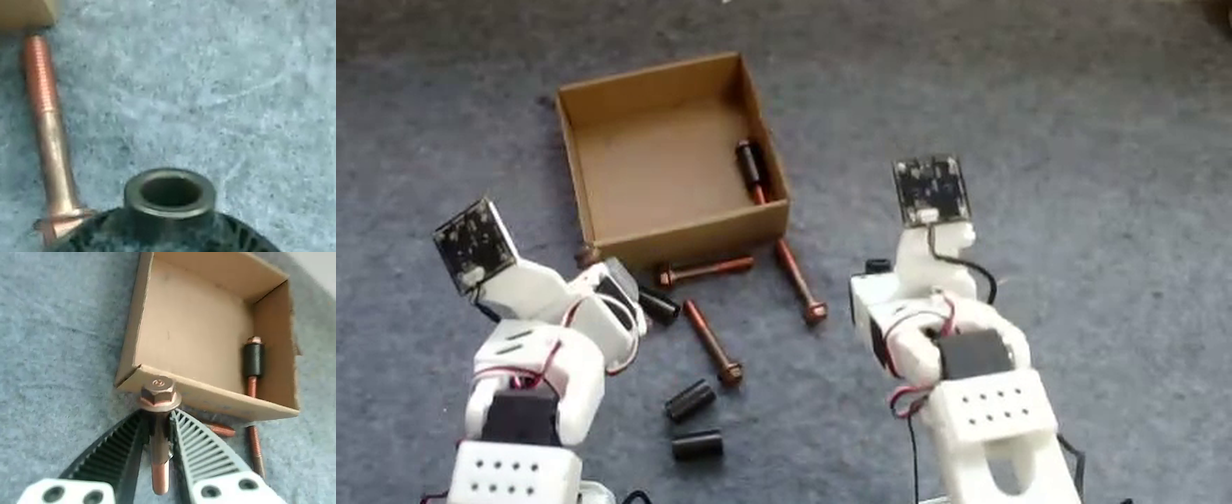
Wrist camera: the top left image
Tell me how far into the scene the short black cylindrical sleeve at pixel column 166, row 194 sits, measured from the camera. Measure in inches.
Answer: About 4.6 in
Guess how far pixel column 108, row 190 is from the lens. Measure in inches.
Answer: About 7.7 in
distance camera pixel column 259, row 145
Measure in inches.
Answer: About 7.6 in
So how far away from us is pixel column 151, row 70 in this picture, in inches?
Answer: About 8.0 in
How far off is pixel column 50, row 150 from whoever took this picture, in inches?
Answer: About 7.5 in
